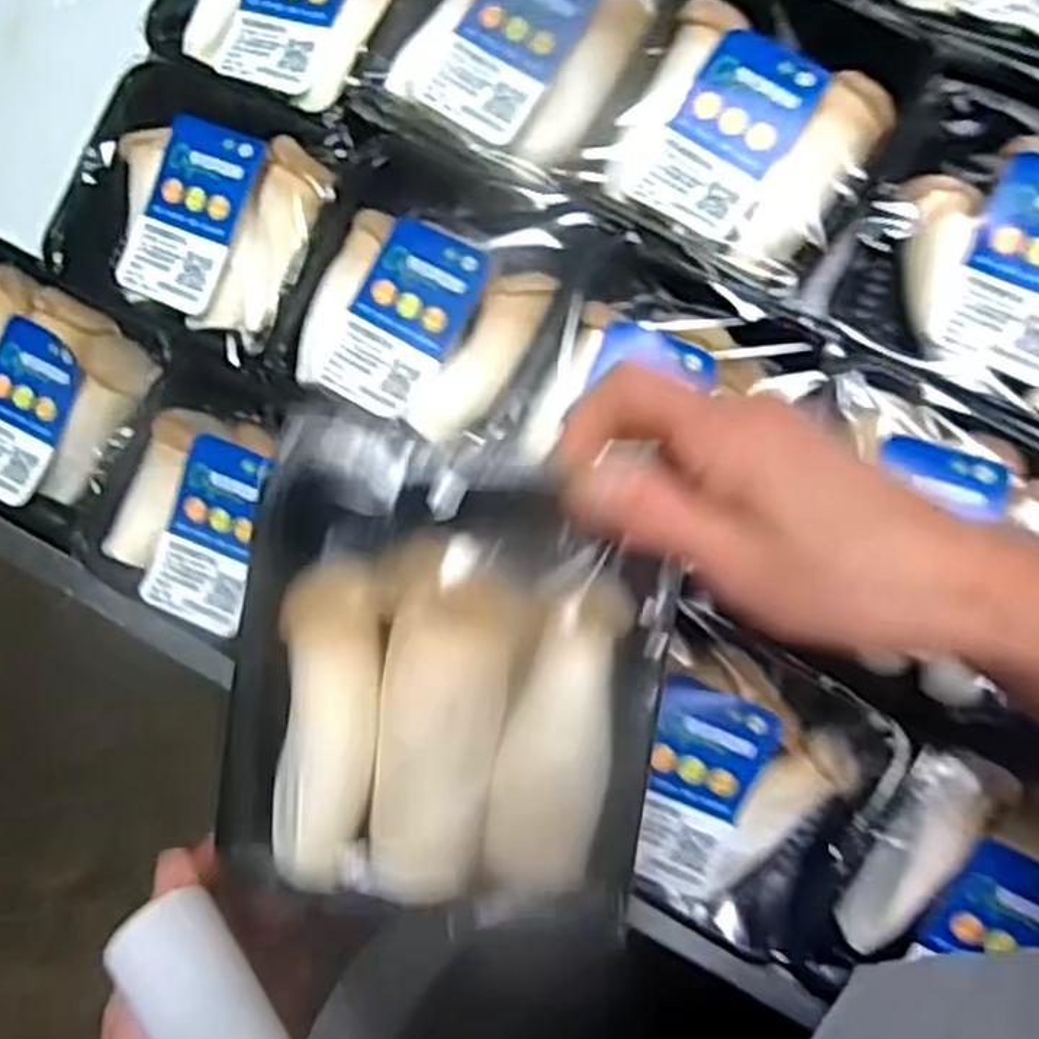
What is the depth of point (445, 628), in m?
0.287
